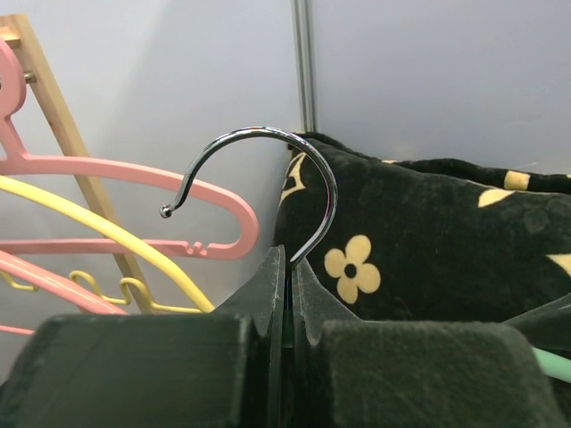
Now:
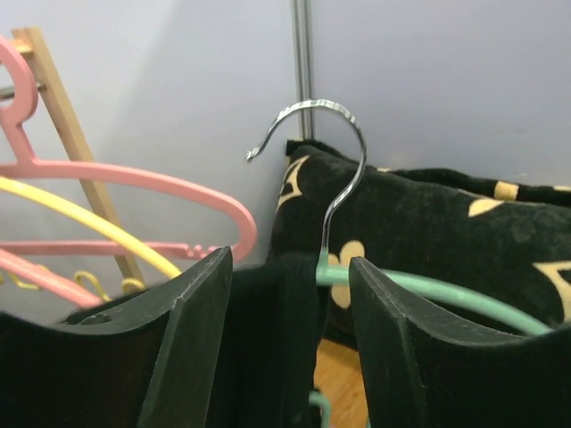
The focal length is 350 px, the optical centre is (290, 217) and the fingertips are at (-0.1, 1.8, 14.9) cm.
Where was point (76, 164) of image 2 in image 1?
[69, 159]
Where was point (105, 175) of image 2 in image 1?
[100, 170]
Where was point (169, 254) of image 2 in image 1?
[169, 251]
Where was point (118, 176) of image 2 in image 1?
[112, 171]
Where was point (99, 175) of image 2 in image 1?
[94, 170]
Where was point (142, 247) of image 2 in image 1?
[141, 245]
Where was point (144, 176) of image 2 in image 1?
[139, 171]
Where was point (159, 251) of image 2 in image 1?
[158, 248]
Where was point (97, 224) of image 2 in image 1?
[94, 221]
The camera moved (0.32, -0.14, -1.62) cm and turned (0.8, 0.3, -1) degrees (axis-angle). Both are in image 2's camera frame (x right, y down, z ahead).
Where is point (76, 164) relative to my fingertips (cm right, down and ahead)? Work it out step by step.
Same point in image 1: (69, 159)
Lens distortion: small
Corrected for the turn = (69, 159) rotated by (-0.8, -0.3, 1) degrees = (68, 160)
Parallax in x = 68 - 76 = -8 px, too small to triangulate
Depth ≈ 31.9 cm
Right of the camera ≈ -19.8 cm
Down from the camera ≈ -4.9 cm
From the fingertips = (right, down, depth) - fingertips = (-19.8, -4.9, 31.9) - (-0.1, 1.8, 14.9) = (-19.7, -6.7, 17.0) cm
Would the fingertips close on that exact spot? no
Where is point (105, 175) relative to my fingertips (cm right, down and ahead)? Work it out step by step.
Same point in image 1: (100, 170)
Lens distortion: small
Corrected for the turn = (100, 170) rotated by (-0.8, -0.3, 1) degrees = (99, 172)
Parallax in x = 99 - 105 = -6 px, too small to triangulate
Depth ≈ 31.9 cm
Right of the camera ≈ -17.1 cm
Down from the camera ≈ -3.9 cm
From the fingertips = (right, down, depth) - fingertips = (-17.1, -3.9, 31.9) - (-0.1, 1.8, 14.9) = (-17.0, -5.7, 17.0) cm
Would the fingertips close on that exact spot? no
